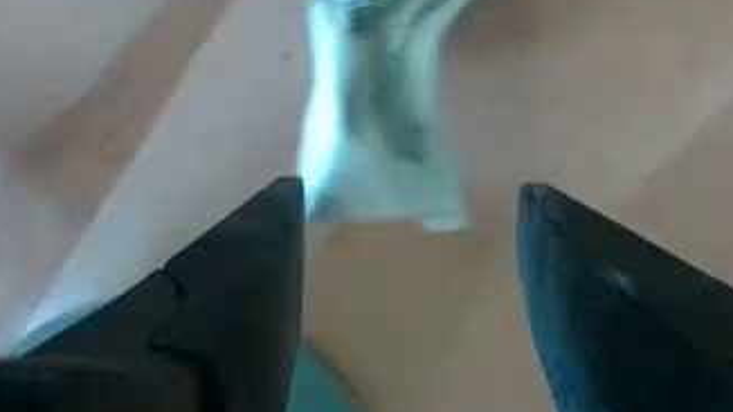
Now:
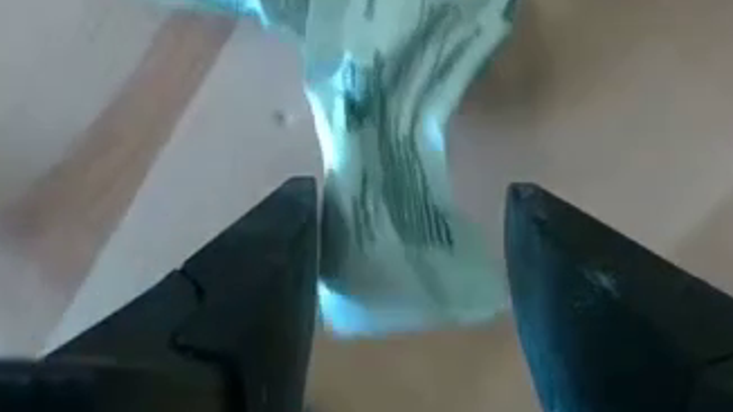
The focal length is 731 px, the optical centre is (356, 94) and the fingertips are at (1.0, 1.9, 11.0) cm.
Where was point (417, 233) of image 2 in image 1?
[400, 143]
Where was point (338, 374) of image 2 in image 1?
[332, 298]
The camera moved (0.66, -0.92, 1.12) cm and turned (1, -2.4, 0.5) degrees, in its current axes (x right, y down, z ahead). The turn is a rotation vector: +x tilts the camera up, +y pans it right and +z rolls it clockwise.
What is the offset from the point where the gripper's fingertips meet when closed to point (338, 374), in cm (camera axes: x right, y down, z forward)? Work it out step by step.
In image 1: (332, 298)
Lens distortion: small
With the camera's turn undone = (332, 298) rotated by (-1, 2.4, -0.5) degrees = (364, 312)
Shift in y = 312 − 374 = -62 px
Pixels from centre = 312 − 94 = 218 px
Depth = (focal length × move down − pixels from centre × move ahead) ÷ shift = (731 × (-0.92) − 218 × 1.12) ÷ (-62) = (-672.52 − 244.16) ÷ (-62) = -916.68 ÷ (-62) = 14.8 cm
Right of the camera = (x − centre x) × depth ÷ focal length = (338 − 356) × 14.8 ÷ 731 = -0.4 cm
Down from the camera = (y − centre y) × depth ÷ focal length = (374 − 94) × 14.8 ÷ 731 = 5.7 cm
From the fingertips = (right, down, depth) − fingertips = (-0.4, 5.7, 14.8) − (1.0, 1.9, 11.0) = (-1.4, 3.8, 3.8) cm
Would closing now pinch that exact spot? no
